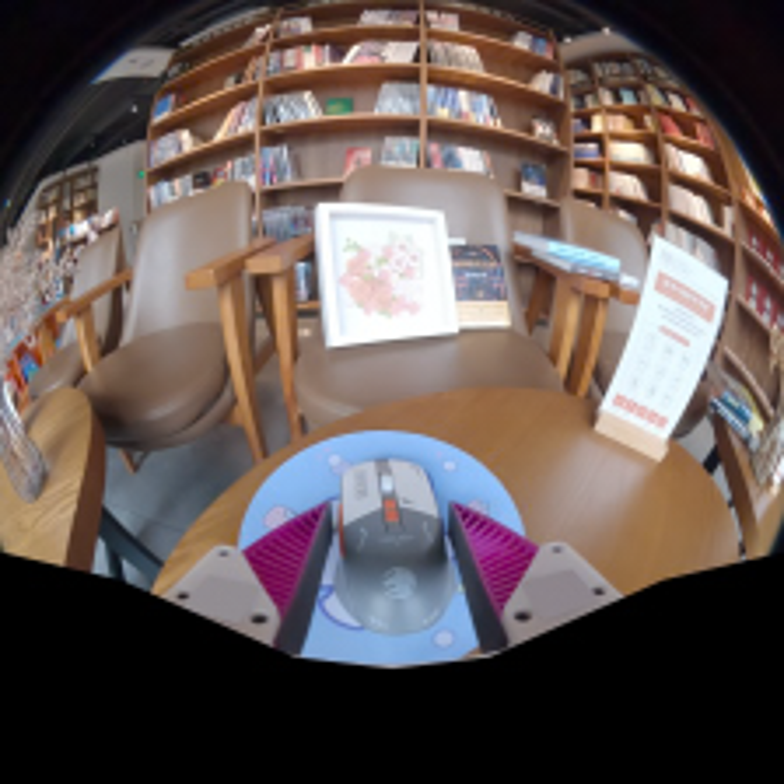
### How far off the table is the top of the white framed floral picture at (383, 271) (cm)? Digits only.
15.3

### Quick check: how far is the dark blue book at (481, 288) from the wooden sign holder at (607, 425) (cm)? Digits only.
49.5

